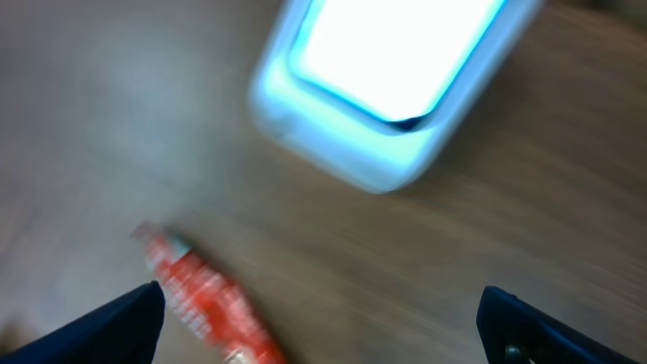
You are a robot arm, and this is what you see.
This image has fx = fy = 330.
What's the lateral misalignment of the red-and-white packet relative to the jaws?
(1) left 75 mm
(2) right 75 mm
(1) left 75 mm
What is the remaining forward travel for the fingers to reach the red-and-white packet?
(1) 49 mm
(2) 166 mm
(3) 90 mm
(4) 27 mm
(3) 90 mm
